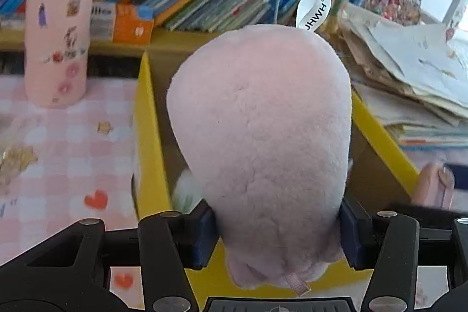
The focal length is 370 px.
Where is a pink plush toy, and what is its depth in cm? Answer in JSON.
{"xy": [259, 105], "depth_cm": 11.5}
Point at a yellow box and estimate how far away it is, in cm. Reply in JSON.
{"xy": [382, 176], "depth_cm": 37.1}
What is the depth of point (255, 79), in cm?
11.6
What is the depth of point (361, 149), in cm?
40.4
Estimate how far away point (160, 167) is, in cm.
23.4
